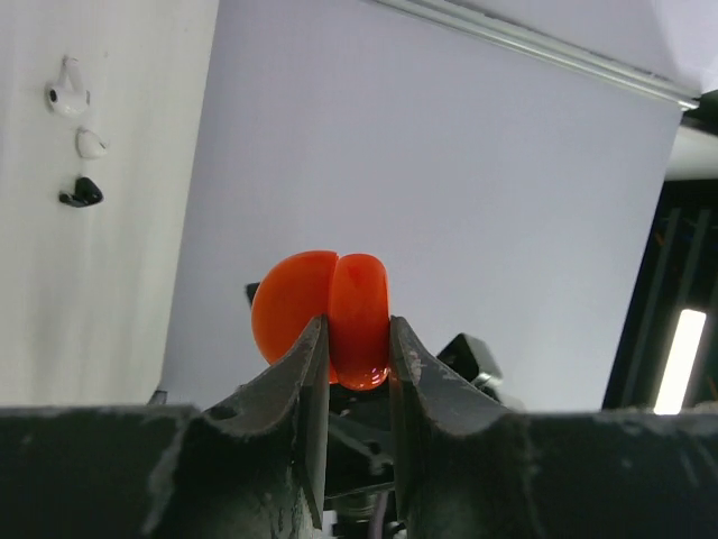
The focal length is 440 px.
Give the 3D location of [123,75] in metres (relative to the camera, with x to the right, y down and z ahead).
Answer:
(-0.166, -0.132, 0.297)

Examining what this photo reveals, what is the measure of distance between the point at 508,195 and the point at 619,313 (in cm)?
37.1

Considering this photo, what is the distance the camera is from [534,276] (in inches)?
34.13

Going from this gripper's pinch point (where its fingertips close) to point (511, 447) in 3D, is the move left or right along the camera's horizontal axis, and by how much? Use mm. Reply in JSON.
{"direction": "right", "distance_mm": 16}

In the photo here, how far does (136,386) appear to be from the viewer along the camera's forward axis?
51.1 centimetres

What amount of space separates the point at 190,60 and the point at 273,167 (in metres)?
0.245

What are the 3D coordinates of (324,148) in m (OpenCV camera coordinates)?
(-0.070, -0.203, 0.742)

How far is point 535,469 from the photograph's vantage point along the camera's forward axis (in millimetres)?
37

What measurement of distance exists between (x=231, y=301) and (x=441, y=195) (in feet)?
1.363

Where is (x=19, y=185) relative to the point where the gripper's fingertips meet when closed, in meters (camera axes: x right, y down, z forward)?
(-0.152, -0.056, 0.044)

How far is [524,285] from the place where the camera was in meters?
0.865

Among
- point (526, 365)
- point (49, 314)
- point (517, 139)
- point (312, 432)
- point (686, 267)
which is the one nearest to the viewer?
point (312, 432)

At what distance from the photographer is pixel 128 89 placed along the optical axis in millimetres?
312

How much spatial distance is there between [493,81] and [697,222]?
2082mm

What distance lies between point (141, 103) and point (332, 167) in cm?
42.2

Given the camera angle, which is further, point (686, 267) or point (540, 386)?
point (686, 267)

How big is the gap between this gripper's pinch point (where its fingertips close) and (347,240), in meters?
0.628

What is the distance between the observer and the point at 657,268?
7.861 feet

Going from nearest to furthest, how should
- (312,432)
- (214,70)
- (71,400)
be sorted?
1. (312,432)
2. (71,400)
3. (214,70)

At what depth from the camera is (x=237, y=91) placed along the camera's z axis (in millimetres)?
699

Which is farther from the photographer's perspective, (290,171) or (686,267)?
(686,267)

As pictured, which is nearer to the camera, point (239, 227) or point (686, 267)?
point (239, 227)

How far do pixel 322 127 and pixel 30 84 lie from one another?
0.575 metres

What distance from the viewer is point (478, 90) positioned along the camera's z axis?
78.8 cm

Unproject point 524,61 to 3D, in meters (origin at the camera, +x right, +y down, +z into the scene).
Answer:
(0.292, -0.382, 0.800)

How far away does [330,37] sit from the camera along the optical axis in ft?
2.361

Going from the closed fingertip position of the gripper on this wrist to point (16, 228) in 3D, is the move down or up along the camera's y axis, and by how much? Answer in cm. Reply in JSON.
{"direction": "up", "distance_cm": 3.7}
